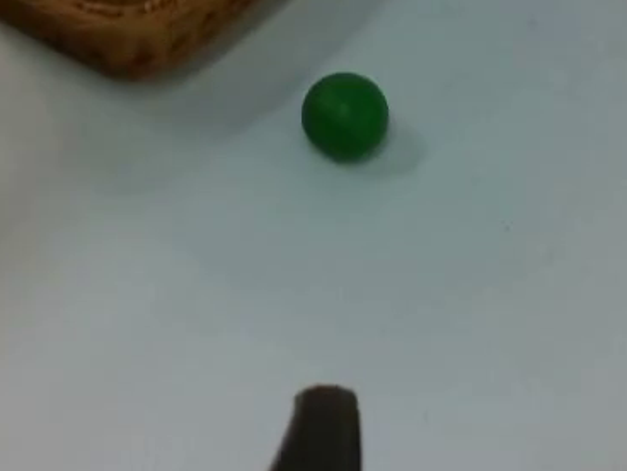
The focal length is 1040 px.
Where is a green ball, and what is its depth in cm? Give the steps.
Pixel: (345, 111)
Edge pixels: (345, 74), (345, 161)
Size in the image = 161 - 74 = 87 px
Actual size ≈ 4.4 cm
Distance = focal length * actual size / size in the image = 1040 * 4.4 / 87 = 52.6 cm
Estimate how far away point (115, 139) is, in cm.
54.8
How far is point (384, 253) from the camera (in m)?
0.498
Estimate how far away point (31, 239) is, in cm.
50.4
